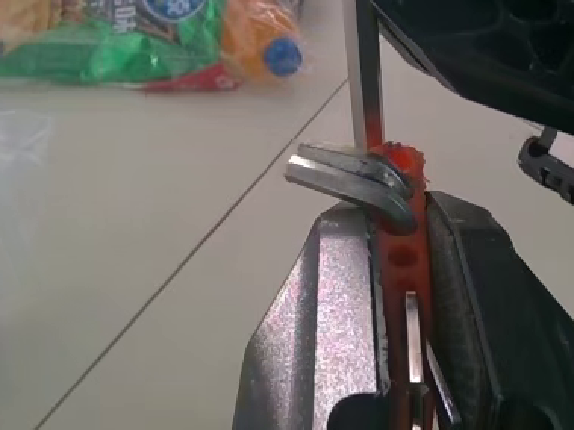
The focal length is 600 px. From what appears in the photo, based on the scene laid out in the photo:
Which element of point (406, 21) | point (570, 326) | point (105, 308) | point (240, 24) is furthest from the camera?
point (240, 24)

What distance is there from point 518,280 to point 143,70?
44.0cm

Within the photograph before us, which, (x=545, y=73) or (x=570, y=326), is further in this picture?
(x=545, y=73)

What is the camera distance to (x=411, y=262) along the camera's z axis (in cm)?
8.0

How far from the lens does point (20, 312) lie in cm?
30.6

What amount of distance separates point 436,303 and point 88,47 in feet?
1.502

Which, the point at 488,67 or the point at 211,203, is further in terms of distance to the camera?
the point at 211,203

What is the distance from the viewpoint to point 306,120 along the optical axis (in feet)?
1.477

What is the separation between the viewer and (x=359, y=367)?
6.2 cm

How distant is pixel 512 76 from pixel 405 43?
1.9cm

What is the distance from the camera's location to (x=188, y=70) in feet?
1.514

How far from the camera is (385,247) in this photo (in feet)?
0.266

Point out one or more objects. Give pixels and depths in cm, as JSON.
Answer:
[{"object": "holder", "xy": [399, 256], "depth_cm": 8.2}]

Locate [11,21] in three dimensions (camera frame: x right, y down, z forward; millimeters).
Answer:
(-218, -154, 477)

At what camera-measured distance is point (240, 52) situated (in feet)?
1.458

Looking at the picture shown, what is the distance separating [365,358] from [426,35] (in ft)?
0.175

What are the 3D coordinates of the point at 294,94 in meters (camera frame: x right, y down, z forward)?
(0.006, -0.098, 0.479)

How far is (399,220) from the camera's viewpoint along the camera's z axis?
81mm
